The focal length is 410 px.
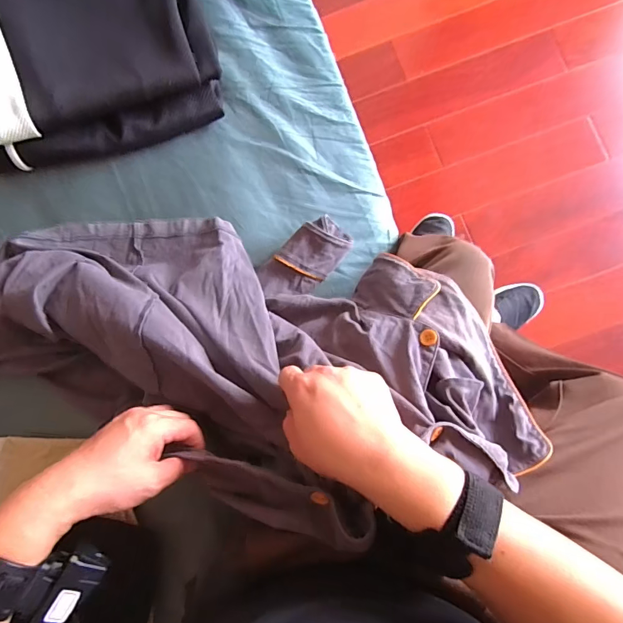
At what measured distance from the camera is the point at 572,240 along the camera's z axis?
0.983 m

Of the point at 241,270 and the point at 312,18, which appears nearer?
the point at 241,270

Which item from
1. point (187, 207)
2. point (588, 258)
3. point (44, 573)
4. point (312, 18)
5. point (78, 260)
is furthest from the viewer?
point (588, 258)

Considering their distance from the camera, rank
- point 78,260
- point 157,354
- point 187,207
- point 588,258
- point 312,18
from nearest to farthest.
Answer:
point 157,354
point 78,260
point 187,207
point 312,18
point 588,258

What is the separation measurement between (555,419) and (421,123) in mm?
811

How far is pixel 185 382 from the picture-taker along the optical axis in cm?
39.3

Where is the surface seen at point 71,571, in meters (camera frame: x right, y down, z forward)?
(-0.181, 0.196, 0.286)

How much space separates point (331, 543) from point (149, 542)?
0.255 metres

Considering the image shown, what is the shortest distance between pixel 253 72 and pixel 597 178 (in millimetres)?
875

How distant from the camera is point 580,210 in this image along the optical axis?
997 mm

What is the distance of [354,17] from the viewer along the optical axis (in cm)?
108.8

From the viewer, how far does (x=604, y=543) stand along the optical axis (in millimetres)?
383

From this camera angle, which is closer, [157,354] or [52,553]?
[52,553]

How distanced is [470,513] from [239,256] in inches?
13.70

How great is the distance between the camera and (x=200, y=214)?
50.5 centimetres

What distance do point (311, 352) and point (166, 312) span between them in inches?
6.01

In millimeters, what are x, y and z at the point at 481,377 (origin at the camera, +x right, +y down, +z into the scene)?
(161, 64, 391)

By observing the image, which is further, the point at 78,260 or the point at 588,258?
the point at 588,258

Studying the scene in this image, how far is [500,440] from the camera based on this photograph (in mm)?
402

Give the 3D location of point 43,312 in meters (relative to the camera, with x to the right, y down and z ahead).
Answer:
(-0.280, 0.002, 0.419)

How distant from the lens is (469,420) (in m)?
0.343

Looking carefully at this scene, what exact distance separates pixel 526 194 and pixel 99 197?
924 millimetres

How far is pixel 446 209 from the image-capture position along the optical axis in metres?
1.019
